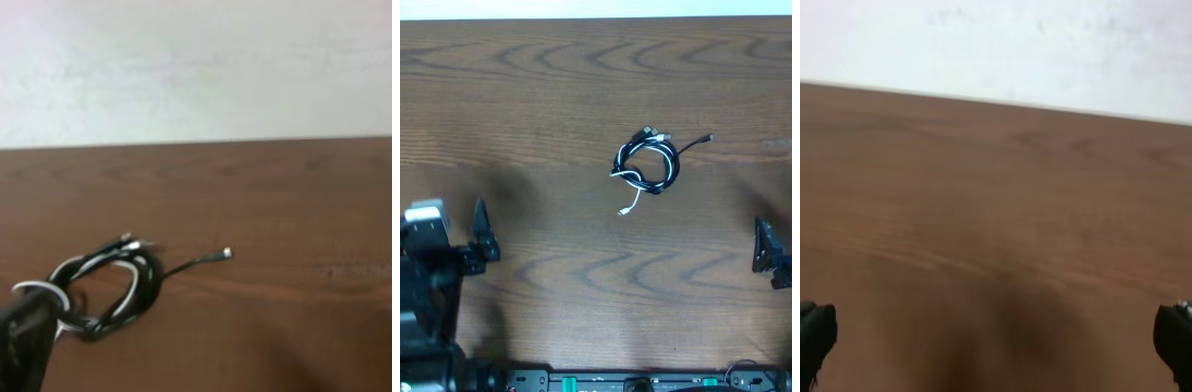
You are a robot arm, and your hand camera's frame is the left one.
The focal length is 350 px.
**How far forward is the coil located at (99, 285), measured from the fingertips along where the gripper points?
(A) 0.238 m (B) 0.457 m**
(A) 0.238 m

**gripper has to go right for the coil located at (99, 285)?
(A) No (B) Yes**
(A) No

